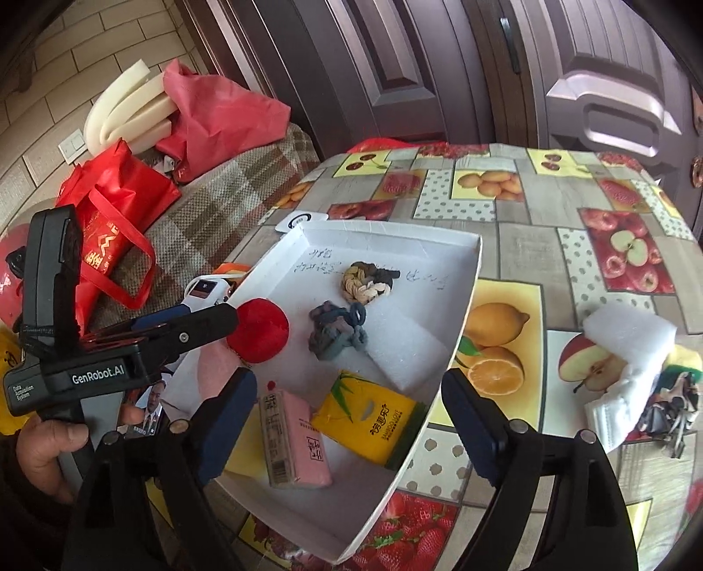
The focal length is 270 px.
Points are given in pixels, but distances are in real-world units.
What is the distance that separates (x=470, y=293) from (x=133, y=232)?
0.50 metres

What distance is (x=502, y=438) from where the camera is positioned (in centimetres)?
6.6

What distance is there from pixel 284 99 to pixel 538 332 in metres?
0.83

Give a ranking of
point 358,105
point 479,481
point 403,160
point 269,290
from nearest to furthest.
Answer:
point 479,481, point 269,290, point 403,160, point 358,105

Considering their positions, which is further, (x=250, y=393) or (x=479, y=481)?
(x=479, y=481)

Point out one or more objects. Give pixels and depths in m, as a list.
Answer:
- yellow tissue pack [369,422]: 0.173 m
- pink-and-green wrapped pack [295,442]: 0.160 m
- fruit-print tablecloth [519,246]: 0.271 m

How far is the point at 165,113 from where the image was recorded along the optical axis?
42.5 cm

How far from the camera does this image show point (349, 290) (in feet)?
0.91

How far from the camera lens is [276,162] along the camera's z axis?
0.59 metres

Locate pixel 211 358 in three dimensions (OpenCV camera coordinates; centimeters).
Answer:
(-12.7, 5.6, 22.3)

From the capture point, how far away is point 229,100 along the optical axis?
0.46 meters

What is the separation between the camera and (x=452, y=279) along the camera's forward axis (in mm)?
268

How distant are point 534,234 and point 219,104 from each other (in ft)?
2.19

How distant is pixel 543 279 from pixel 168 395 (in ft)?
1.41

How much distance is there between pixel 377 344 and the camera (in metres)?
0.23

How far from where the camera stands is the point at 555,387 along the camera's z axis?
0.535 feet

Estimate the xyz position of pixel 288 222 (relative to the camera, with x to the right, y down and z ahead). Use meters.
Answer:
(-0.103, -0.128, 0.444)

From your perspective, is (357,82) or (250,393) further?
(357,82)
